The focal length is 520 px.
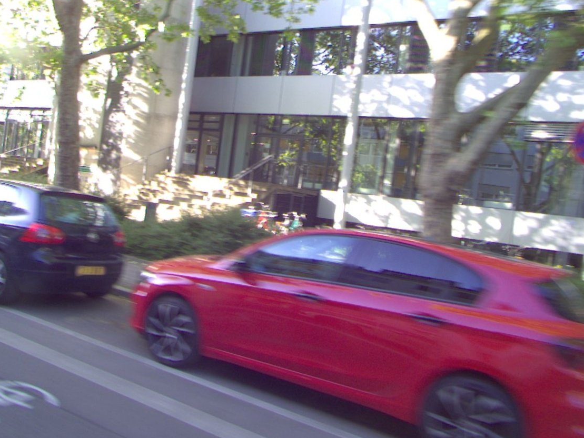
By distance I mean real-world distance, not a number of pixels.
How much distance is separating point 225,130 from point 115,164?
617cm

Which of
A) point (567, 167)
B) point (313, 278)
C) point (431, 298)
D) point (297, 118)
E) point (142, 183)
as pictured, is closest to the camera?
point (431, 298)

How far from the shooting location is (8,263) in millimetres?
5778

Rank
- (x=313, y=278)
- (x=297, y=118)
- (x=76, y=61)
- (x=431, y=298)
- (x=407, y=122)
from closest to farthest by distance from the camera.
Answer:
(x=431, y=298) < (x=313, y=278) < (x=76, y=61) < (x=407, y=122) < (x=297, y=118)

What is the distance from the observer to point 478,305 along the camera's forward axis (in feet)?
12.4

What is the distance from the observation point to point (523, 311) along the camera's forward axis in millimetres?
3726

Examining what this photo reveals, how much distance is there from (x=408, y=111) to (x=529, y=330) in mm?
18247

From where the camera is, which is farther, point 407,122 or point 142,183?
point 407,122

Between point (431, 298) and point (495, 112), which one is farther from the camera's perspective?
point (495, 112)

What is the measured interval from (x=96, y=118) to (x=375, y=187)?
1253cm

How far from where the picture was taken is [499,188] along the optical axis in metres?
27.6

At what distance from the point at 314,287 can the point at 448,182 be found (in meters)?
4.81

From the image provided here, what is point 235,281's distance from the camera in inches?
179

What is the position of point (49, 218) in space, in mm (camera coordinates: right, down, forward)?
(-3129, -7, 6445)

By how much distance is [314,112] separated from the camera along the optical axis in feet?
74.7

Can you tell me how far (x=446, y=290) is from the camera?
12.9 feet

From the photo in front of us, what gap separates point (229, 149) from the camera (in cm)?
2582

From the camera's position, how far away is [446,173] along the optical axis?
8358 mm

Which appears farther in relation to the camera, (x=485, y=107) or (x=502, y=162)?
(x=502, y=162)

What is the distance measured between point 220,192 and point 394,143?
8026 millimetres

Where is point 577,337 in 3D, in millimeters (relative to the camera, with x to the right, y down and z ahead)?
(1851, 740, 3592)

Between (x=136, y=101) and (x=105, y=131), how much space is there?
2041 mm

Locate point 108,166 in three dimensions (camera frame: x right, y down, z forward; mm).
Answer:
(-7912, -2157, 21692)
